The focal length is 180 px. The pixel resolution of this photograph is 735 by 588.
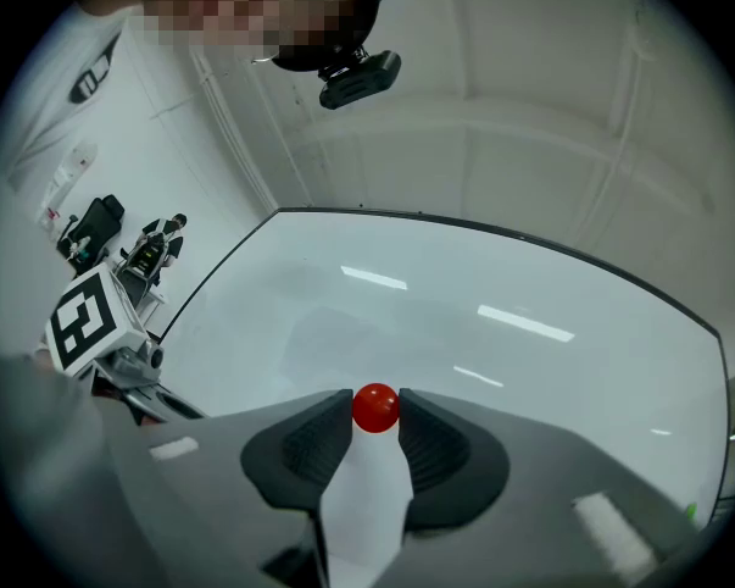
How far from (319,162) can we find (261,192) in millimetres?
1006

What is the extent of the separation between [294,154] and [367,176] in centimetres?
118.7

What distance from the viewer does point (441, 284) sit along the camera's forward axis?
0.684ft

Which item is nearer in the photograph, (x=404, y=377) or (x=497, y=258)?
(x=404, y=377)

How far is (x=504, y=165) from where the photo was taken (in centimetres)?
138.3

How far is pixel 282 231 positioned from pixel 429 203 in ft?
7.588

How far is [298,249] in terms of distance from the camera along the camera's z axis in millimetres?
342

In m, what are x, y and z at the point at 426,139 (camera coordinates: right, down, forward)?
(0.619, -1.690, 1.622)

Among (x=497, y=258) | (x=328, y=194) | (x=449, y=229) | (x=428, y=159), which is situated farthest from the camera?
(x=328, y=194)

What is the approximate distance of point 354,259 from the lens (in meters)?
0.278

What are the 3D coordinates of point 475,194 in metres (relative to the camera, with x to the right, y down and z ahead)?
(1.242, -1.161, 1.796)

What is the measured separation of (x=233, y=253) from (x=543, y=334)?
633 millimetres

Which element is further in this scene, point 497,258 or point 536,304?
point 497,258

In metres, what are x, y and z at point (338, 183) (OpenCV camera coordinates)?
(-0.478, -1.769, 2.706)

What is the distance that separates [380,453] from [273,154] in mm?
3234

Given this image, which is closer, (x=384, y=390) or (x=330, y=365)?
(x=384, y=390)

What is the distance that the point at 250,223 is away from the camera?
8.933 ft

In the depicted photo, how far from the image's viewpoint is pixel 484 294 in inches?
7.27

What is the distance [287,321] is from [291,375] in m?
0.077

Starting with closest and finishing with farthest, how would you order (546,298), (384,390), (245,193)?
(384,390), (546,298), (245,193)

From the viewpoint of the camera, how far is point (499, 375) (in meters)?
0.133

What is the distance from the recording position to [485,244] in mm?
229

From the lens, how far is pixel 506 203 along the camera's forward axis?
165.4 cm
